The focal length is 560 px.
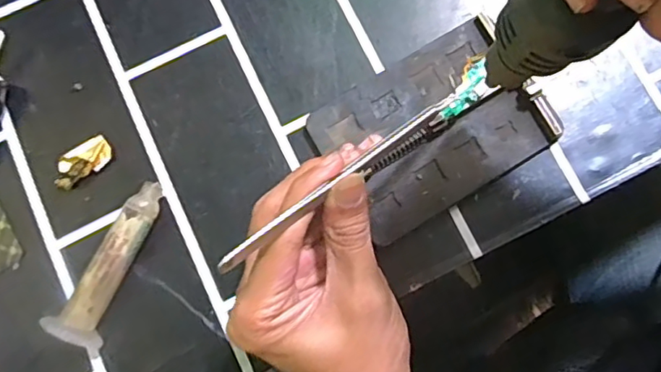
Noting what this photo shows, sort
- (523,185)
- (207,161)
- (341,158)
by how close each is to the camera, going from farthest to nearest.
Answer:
(207,161) → (523,185) → (341,158)

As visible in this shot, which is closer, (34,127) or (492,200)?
(492,200)

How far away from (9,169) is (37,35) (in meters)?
0.084

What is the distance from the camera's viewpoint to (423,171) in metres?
0.321

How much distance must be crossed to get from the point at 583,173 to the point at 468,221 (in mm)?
74

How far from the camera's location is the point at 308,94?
0.343 m

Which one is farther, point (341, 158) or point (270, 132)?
point (270, 132)

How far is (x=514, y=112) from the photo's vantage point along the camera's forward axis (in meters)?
0.314

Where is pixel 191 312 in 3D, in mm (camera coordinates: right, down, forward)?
(-73, 68, 340)

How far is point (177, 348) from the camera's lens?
33.9 centimetres

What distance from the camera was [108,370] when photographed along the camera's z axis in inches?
13.68

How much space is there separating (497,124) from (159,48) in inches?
8.38

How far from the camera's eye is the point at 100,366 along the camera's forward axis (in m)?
0.347

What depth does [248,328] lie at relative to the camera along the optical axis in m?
0.255

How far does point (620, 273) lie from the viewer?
1.702 feet

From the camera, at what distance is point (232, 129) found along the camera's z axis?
1.141 feet

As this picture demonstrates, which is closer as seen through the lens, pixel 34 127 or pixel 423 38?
pixel 423 38

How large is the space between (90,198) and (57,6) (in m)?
0.126

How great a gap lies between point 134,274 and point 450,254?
177 millimetres

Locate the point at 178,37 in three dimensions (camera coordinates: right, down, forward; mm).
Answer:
(-91, -93, 361)

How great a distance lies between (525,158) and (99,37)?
270mm

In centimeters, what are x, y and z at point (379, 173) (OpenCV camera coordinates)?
(2.9, -0.8, 32.2)

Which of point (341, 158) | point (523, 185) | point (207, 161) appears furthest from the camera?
point (207, 161)
